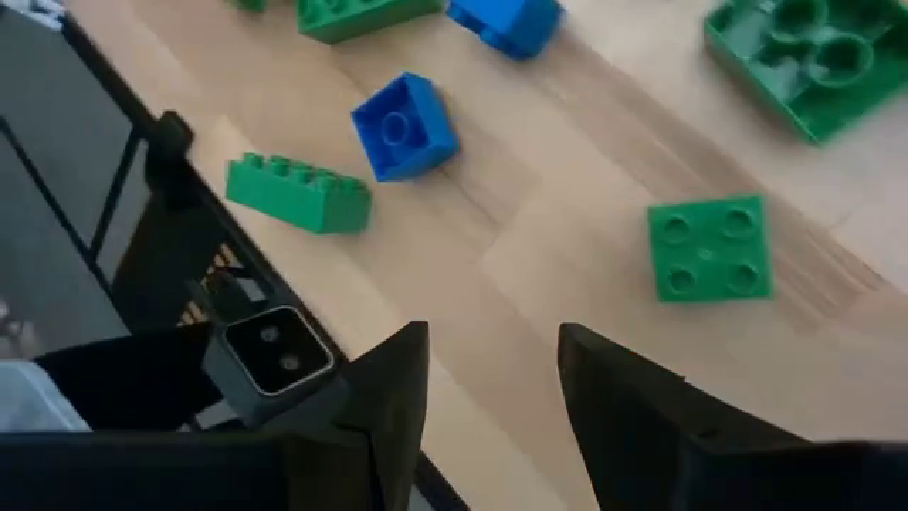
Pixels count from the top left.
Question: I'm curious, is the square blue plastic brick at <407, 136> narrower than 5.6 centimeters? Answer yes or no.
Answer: Yes.

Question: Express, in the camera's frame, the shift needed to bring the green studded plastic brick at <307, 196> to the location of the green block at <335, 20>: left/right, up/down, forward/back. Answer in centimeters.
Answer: Right 1.4 centimeters; up 7.3 centimeters; back 0.6 centimeters.

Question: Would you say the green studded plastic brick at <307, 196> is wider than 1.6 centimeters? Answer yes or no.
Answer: Yes.

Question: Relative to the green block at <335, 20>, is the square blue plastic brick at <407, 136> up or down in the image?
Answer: Down.

